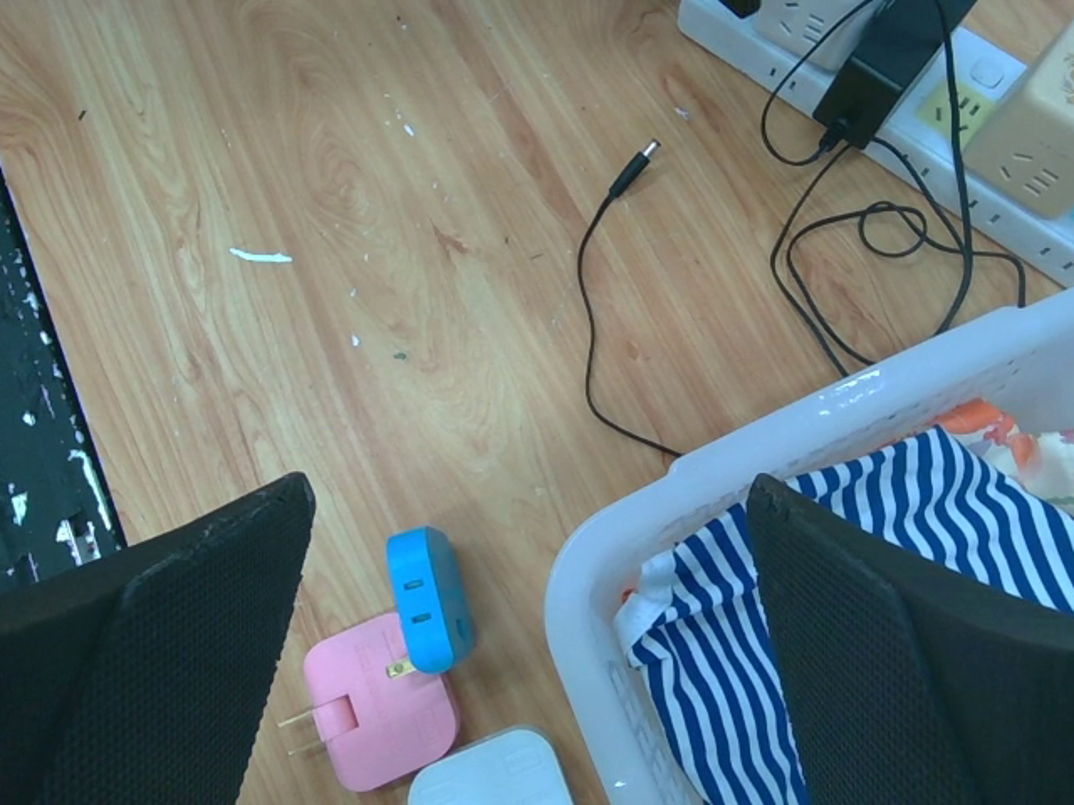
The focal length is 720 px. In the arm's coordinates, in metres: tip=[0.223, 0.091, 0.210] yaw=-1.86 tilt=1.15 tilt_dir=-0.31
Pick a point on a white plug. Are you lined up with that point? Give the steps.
White plug: at (497, 775)
Going straight down, the gripper lands at: (527, 558)
Gap right in the picture ≈ -0.011 m
Gap up in the picture ≈ -0.091 m
Picture right, in the arm's axes = (cos(yaw), sin(yaw)) = (cos(-1.86), sin(-1.86)) = (-0.285, -0.958)
Picture up, in the arm's axes = (-sin(yaw), cos(yaw)) = (0.958, -0.285)
Move = gap right × picture right + gap up × picture up = -0.011 × (-0.285, -0.958) + (-0.091) × (0.958, -0.285) = (-0.084, 0.036) m
Goal = tip + move = (0.223, 0.091) + (-0.084, 0.036) = (0.139, 0.127) m
Distance to move = √((-0.084)² + 0.036²) = 0.091 m
Lined up (within 0.02 m)? 0.091 ≥ 0.02, so no
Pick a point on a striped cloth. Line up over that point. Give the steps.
Striped cloth: at (945, 505)
Going straight down, the gripper lands at: (527, 558)
Gap right in the picture ≈ 0.166 m
Gap up in the picture ≈ 0.016 m
Picture right, in the arm's axes = (cos(yaw), sin(yaw)) = (cos(-1.86), sin(-1.86)) = (-0.285, -0.958)
Picture up, in the arm's axes = (-sin(yaw), cos(yaw)) = (0.958, -0.285)
Move = gap right × picture right + gap up × picture up = 0.166 × (-0.285, -0.958) + 0.016 × (0.958, -0.285) = (-0.032, -0.164) m
Goal = tip + move = (0.223, 0.091) + (-0.032, -0.164) = (0.191, -0.073) m
Distance to move = √((-0.032)² + (-0.164)²) = 0.167 m
Already lined up (within 0.02 m)? 0.167 ≥ 0.02, so no
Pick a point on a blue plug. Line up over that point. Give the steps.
Blue plug: at (430, 596)
Going straight down, the gripper lands at: (527, 558)
Gap right in the picture ≈ -0.036 m
Gap up in the picture ≈ -0.019 m
Picture right, in the arm's axes = (cos(yaw), sin(yaw)) = (cos(-1.86), sin(-1.86)) = (-0.285, -0.958)
Picture up, in the arm's axes = (-sin(yaw), cos(yaw)) = (0.958, -0.285)
Move = gap right × picture right + gap up × picture up = -0.036 × (-0.285, -0.958) + (-0.019) × (0.958, -0.285) = (-0.008, 0.040) m
Goal = tip + move = (0.223, 0.091) + (-0.008, 0.040) = (0.215, 0.131) m
Distance to move = √((-0.008)² + 0.040²) = 0.041 m
Already lined up (within 0.02 m)? 0.041 ≥ 0.02, so no
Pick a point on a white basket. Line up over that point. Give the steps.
White basket: at (858, 394)
Going straight down, the gripper lands at: (527, 558)
Gap right in the picture ≈ 0.116 m
Gap up in the picture ≈ 0.049 m
Picture right, in the arm's axes = (cos(yaw), sin(yaw)) = (cos(-1.86), sin(-1.86)) = (-0.285, -0.958)
Picture up, in the arm's axes = (-sin(yaw), cos(yaw)) = (0.958, -0.285)
Move = gap right × picture right + gap up × picture up = 0.116 × (-0.285, -0.958) + 0.049 × (0.958, -0.285) = (0.014, -0.125) m
Goal = tip + move = (0.223, 0.091) + (0.014, -0.125) = (0.237, -0.034) m
Distance to move = √(0.014² + (-0.125)²) = 0.126 m
Already lined up (within 0.02 m)? 0.126 ≥ 0.02, so no
